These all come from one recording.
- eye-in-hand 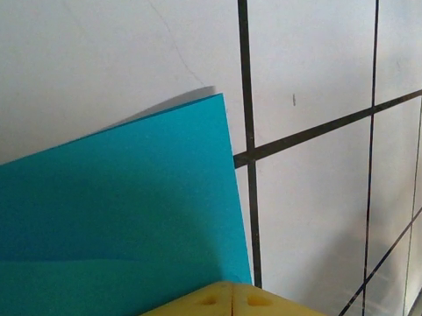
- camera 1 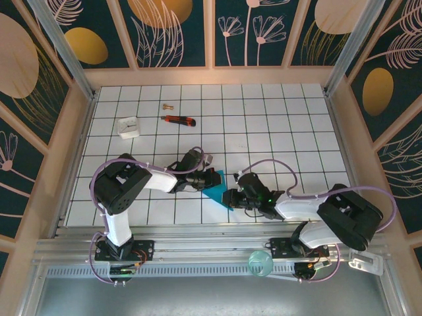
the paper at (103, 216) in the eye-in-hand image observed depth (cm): 7
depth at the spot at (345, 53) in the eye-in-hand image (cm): 14
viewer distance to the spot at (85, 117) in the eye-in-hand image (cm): 6
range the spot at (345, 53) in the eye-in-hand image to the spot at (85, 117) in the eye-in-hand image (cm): 11
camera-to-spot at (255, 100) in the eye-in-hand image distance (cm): 10
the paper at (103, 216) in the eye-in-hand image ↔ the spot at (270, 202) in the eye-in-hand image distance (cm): 6
